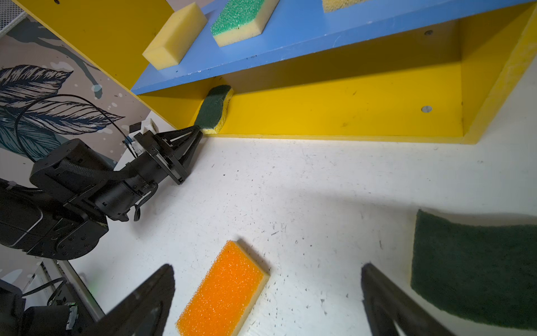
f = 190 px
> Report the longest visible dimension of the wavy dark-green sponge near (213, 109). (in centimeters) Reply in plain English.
11.7 centimetres end to end.
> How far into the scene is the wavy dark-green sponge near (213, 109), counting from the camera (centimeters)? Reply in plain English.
Close to 40.1 centimetres.
